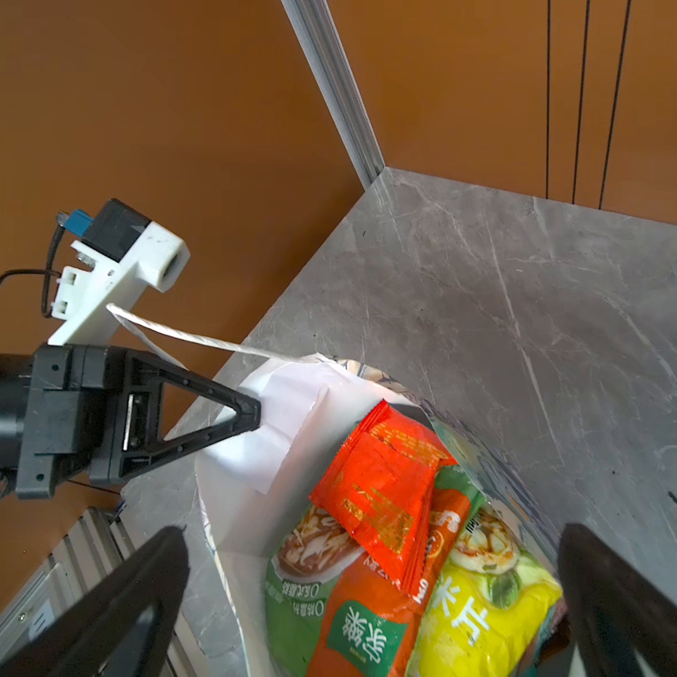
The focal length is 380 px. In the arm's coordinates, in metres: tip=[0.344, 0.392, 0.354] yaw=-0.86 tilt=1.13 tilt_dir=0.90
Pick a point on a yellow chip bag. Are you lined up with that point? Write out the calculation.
Yellow chip bag: at (494, 596)
Spot straight below the gripper: (464, 587)
Offset right in the image ≈ 0.015 m
Offset up in the image ≈ -0.005 m
Image right, in the arm's axes = (cos(yaw), sin(yaw)) = (cos(-0.86), sin(-0.86)) = (0.652, -0.758)
Image up, in the arm's axes = (-sin(yaw), cos(yaw)) = (0.758, 0.652)
Move = offset right · image right + offset up · image up = 0.015 · (0.652, -0.758) + (-0.005) · (0.758, 0.652) = (0.006, -0.015) m
New position = tip + move = (0.344, 0.392) + (0.006, -0.015) = (0.350, 0.377) m
Length of the move = √(0.006² + (-0.015)²) = 0.016 m
Lined up (within 0.02 m)? 0.016 < 0.02, so yes
